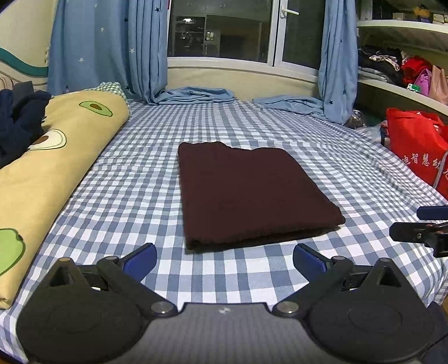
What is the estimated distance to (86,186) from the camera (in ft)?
1.404

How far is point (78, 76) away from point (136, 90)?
50.2 cm

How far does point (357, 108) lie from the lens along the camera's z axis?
126.8 cm

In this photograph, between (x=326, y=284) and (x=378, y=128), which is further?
(x=378, y=128)

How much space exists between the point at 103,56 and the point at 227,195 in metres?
1.397

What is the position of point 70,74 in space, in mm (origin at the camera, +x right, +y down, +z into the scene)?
(-1101, -797, 1083)

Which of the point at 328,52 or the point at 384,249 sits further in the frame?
the point at 328,52

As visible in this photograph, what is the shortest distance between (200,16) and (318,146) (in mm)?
1316

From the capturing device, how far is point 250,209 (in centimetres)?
35.7

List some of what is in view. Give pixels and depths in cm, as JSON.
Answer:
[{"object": "bed", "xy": [143, 179], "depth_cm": 47.2}, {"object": "dark maroon garment", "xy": [246, 192], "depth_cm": 40.0}]

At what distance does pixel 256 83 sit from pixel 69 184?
141.6 cm

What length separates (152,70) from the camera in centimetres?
113.0

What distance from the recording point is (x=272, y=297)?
0.797 feet

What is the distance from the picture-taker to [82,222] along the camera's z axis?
12.81 inches

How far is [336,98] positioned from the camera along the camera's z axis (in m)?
1.255

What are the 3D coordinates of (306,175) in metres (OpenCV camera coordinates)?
(0.187, -0.017, 0.460)

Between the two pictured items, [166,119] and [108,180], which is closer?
[108,180]

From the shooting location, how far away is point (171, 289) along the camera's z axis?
9.51 inches
